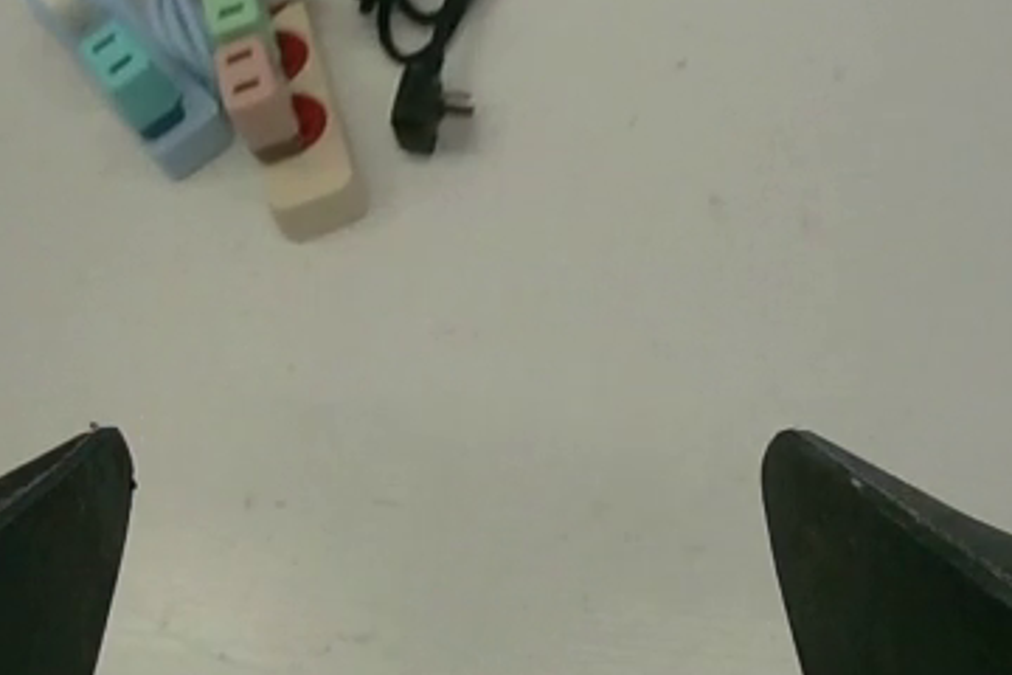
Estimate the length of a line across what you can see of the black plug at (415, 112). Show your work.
True size ~ 3.3 cm
Edges: (394, 133), (442, 86)
Size in pixels = sqrt((442 - 394)**2 + (133 - 86)**2) = 67 px
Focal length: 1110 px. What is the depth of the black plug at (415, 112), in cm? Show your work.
Depth = focal length * true size / size in pixels = 1110 * 3.3 / 67 = 54.7 cm
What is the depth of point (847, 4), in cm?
55.4
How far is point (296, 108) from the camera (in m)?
0.55
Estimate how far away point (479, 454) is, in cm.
48.7
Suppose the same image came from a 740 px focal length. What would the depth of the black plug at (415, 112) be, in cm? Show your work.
Depth = focal length * true size / size in pixels = 740 * 3.3 / 67 = 36.4 cm
